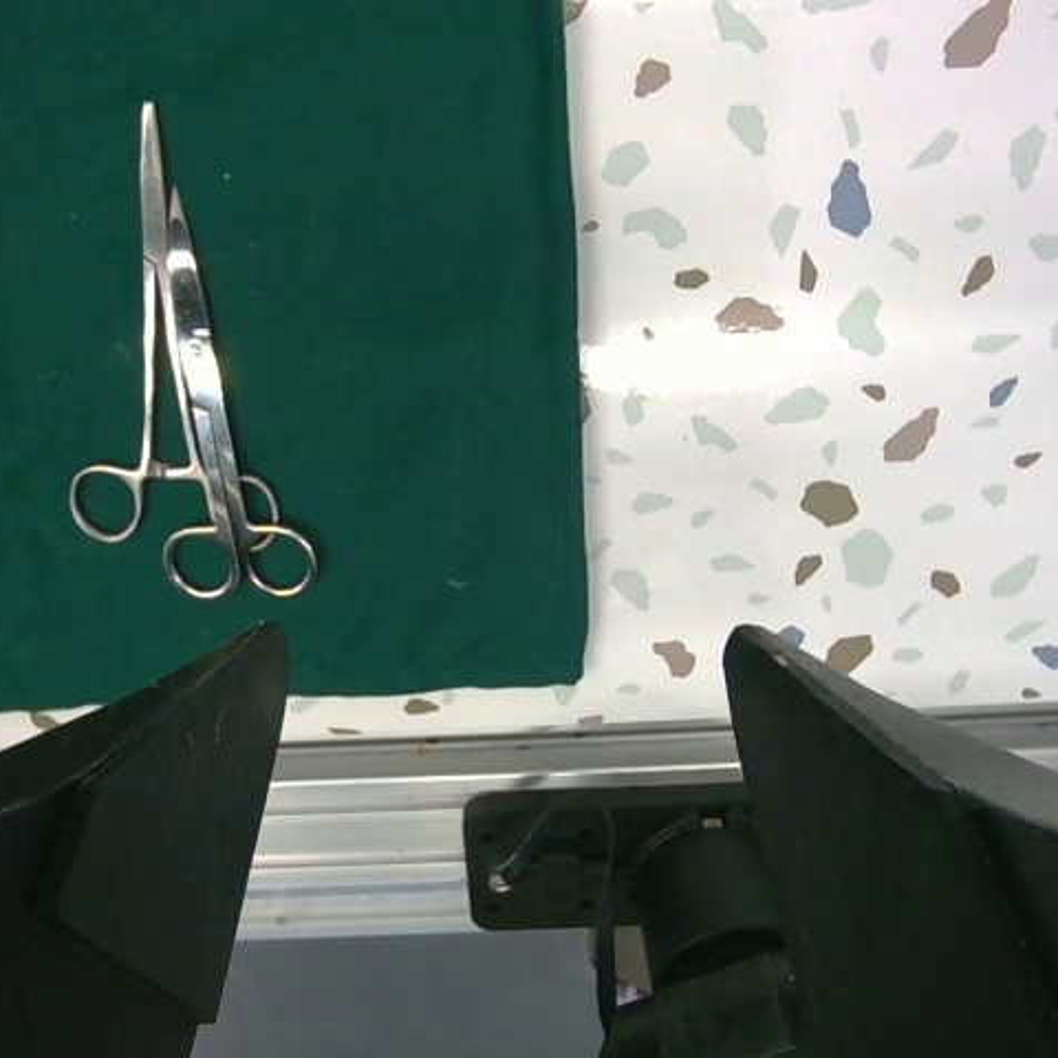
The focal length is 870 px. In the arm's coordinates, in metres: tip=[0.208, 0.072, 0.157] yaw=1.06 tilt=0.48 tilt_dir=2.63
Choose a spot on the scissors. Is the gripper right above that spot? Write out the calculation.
Scissors: pixel (170, 263)
Where the gripper would land: (508, 422)
Gap right in the image: about -0.103 m
Gap up in the image: about 0.050 m
Image right, in the arm's axes = (cos(yaw), sin(yaw)) = (cos(1.06), sin(1.06)) = (0.489, 0.872)
Image up, in the arm's axes = (-sin(yaw), cos(yaw)) = (-0.872, 0.489)
Move = gap right * image right + gap up * image up = -0.103 * (0.489, 0.872) + 0.050 * (-0.872, 0.489) = (-0.094, -0.065) m
Target = tip + move = (0.208, 0.072) + (-0.094, -0.065) = (0.114, 0.007) m
Distance to move = sqrt((-0.094)^2 + (-0.065)^2) = 0.114 m
Lined up (within 0.02 m)? 0.114 >= 0.02, so no
